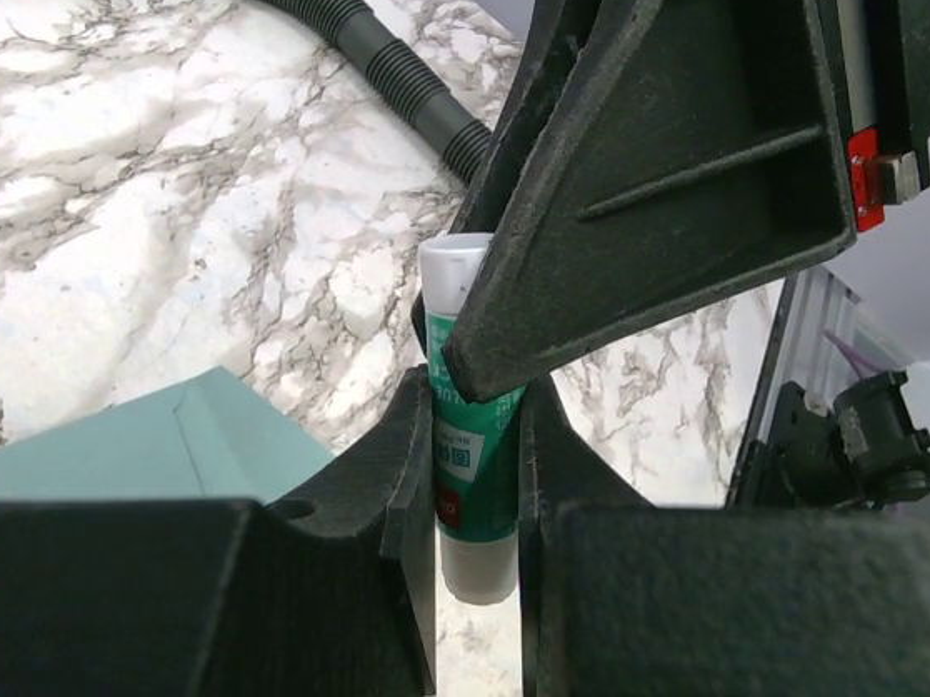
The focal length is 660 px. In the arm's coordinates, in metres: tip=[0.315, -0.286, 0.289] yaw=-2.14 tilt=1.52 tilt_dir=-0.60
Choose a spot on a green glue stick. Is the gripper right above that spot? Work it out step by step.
Green glue stick: at (475, 439)
Going straight down, the gripper lands at: (487, 387)
Offset right in the picture ≈ -0.012 m
Offset up in the picture ≈ -0.024 m
Picture right, in the arm's axes = (cos(yaw), sin(yaw)) = (cos(-2.14), sin(-2.14)) = (-0.539, -0.842)
Picture up, in the arm's axes = (-sin(yaw), cos(yaw)) = (0.842, -0.539)
Move = offset right × picture right + offset up × picture up = -0.012 × (-0.539, -0.842) + (-0.024) × (0.842, -0.539) = (-0.014, 0.023) m
Target = tip + move = (0.315, -0.286) + (-0.014, 0.023) = (0.301, -0.263) m
Length of the move = √((-0.014)² + 0.023²) = 0.027 m
Lined up (within 0.02 m)? 0.027 ≥ 0.02, so no
